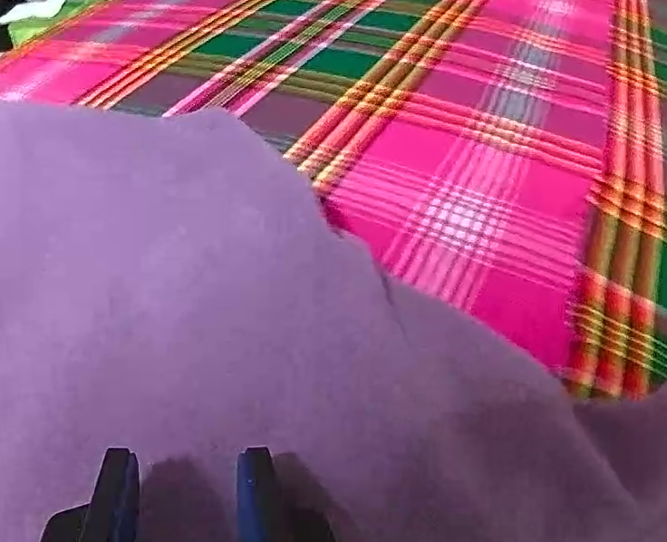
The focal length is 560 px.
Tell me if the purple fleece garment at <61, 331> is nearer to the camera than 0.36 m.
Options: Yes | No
Yes
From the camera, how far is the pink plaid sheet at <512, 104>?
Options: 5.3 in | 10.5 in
10.5 in
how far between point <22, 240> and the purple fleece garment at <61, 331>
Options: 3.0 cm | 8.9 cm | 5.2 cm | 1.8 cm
5.2 cm
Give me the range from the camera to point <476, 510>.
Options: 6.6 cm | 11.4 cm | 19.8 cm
11.4 cm
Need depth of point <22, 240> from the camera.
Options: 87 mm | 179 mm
179 mm
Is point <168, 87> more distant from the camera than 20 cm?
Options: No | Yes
Yes
